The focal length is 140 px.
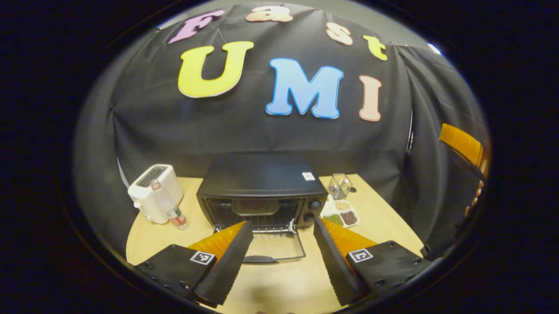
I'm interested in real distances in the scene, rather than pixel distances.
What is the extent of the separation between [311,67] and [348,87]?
212 millimetres

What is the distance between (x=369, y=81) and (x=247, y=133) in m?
0.72

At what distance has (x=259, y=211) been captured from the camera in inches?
16.66

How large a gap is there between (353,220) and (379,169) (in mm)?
599

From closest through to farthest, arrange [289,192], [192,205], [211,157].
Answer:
[289,192] < [192,205] < [211,157]

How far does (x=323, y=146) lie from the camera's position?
0.66 metres

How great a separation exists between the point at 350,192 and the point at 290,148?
0.39 metres

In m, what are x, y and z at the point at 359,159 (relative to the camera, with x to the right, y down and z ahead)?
(0.479, 0.005, 0.739)

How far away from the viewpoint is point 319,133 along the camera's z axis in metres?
0.62

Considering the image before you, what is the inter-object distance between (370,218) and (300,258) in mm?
344

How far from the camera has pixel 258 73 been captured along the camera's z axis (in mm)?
467

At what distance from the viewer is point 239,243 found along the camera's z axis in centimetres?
9.6

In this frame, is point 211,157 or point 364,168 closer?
point 211,157

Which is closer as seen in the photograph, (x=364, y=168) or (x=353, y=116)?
(x=353, y=116)

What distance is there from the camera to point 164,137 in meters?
0.49

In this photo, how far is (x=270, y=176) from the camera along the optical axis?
1.294 ft

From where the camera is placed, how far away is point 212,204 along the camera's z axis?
355mm

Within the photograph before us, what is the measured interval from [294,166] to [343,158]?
39.5cm

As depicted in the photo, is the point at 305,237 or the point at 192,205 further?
the point at 192,205

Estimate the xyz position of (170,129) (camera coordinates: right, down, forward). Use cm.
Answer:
(-50.0, -15.6, 48.3)

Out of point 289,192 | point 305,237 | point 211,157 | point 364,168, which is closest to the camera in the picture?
point 289,192

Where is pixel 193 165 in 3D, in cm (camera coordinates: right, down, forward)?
(-42.4, 3.6, 59.8)

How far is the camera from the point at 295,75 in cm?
48.9
